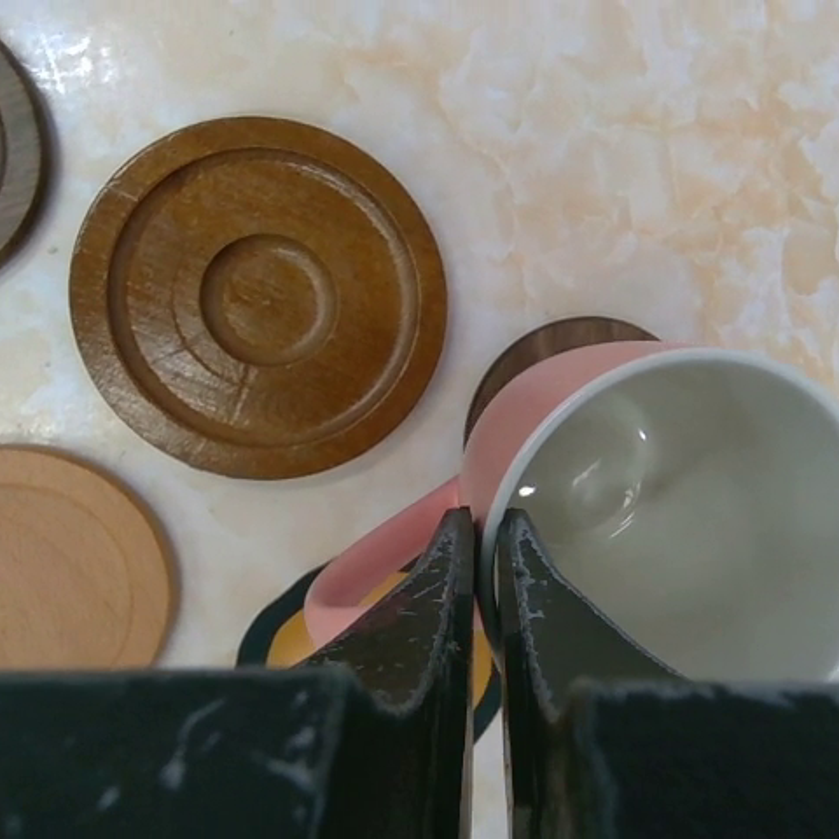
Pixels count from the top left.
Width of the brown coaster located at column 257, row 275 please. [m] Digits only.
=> 0.109
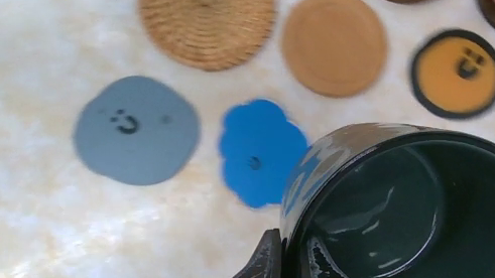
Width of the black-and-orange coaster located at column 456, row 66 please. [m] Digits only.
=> 0.080
